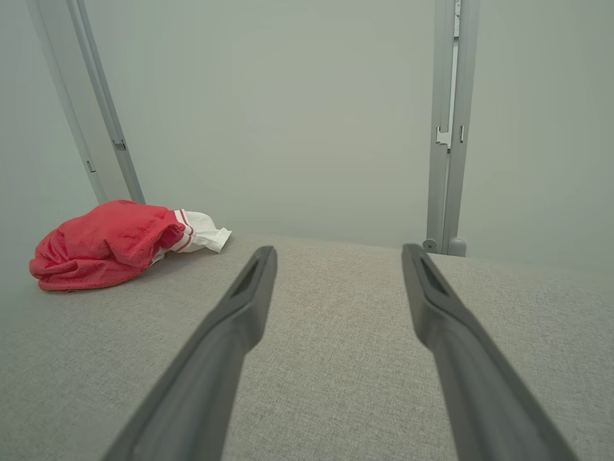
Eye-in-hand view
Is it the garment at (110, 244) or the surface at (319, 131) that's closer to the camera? garment at (110, 244)
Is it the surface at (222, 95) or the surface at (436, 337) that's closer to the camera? surface at (436, 337)
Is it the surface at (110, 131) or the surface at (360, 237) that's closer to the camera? surface at (360, 237)
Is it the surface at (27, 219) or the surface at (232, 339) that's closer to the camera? surface at (232, 339)
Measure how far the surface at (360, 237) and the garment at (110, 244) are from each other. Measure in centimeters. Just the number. 57.9
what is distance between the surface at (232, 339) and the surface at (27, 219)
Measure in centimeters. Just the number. 108.2
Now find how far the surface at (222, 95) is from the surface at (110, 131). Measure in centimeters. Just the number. 46.3
